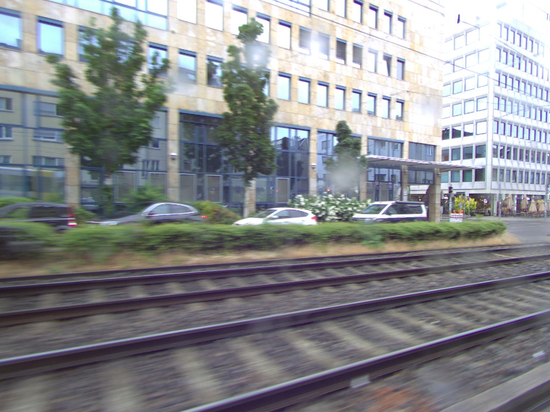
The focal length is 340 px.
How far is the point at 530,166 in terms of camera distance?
180 feet

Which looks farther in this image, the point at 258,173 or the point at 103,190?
the point at 258,173

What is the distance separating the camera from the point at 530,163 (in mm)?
54826

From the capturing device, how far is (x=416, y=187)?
58722 millimetres

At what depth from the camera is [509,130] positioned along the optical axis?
5103cm

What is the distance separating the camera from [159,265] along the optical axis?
291 inches

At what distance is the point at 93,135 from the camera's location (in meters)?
14.4

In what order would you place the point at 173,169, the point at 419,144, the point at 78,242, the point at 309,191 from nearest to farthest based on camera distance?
the point at 78,242 < the point at 173,169 < the point at 309,191 < the point at 419,144

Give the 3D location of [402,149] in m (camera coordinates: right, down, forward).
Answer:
(10.96, -4.66, 29.21)

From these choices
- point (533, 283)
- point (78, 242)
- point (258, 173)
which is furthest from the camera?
point (258, 173)

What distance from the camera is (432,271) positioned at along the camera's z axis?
8.23 m

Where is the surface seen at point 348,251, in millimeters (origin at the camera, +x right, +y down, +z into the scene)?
(2218, 1321, 10190)

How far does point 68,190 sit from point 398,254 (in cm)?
1562

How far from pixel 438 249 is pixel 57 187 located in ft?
56.5

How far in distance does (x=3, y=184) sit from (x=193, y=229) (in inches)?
184

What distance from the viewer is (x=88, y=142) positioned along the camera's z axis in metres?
13.9

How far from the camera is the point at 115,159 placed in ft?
48.6

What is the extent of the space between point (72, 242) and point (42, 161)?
14.2 m

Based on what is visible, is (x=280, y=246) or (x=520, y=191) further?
(x=520, y=191)

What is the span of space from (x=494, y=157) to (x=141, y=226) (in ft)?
179

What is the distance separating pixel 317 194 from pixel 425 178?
1551 centimetres

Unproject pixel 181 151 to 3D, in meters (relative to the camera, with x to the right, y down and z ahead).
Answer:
(-5.46, -3.06, 19.91)

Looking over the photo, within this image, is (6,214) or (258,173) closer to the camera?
(6,214)
